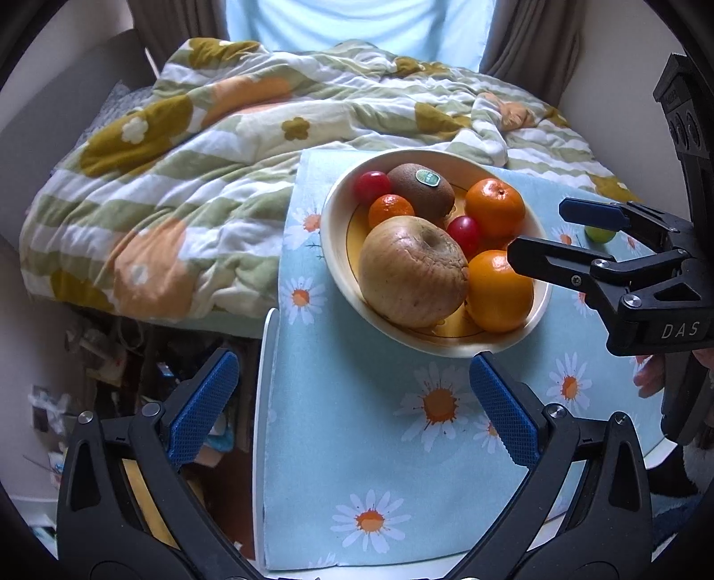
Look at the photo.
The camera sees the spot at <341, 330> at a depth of 19.8cm.
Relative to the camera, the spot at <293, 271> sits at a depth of 21.8cm.
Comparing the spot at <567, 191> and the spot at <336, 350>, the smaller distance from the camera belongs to the spot at <336, 350>.
